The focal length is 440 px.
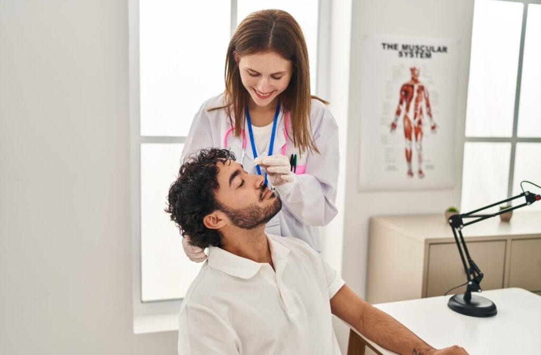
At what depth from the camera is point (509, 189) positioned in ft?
9.72

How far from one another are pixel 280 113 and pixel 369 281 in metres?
1.31

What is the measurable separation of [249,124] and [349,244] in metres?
1.15

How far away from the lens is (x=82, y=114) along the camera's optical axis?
6.59ft

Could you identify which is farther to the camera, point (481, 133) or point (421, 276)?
point (481, 133)

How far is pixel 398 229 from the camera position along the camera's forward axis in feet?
7.27

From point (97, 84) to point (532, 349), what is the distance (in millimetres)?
1985

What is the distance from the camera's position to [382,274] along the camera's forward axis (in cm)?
237

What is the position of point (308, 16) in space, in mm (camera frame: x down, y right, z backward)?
(-914, 215, -2523)

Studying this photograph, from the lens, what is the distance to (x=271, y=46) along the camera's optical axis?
1392 millimetres

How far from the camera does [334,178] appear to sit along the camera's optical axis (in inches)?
63.7

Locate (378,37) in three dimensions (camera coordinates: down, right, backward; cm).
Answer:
(-74, 57, -235)

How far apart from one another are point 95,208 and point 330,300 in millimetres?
1199

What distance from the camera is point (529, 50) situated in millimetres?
2883

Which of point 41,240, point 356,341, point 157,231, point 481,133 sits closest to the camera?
point 356,341

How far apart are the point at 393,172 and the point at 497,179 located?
935 mm

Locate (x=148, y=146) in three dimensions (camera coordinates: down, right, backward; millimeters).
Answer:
(-164, -635, -2316)

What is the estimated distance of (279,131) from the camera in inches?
61.8

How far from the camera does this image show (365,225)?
2.46 meters

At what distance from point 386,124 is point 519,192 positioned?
1268 millimetres

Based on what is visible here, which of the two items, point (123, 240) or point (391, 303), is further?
point (123, 240)

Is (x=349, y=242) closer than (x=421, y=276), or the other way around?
(x=421, y=276)

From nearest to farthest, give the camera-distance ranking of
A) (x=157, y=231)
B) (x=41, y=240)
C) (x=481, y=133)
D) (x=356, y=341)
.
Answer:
1. (x=356, y=341)
2. (x=41, y=240)
3. (x=157, y=231)
4. (x=481, y=133)
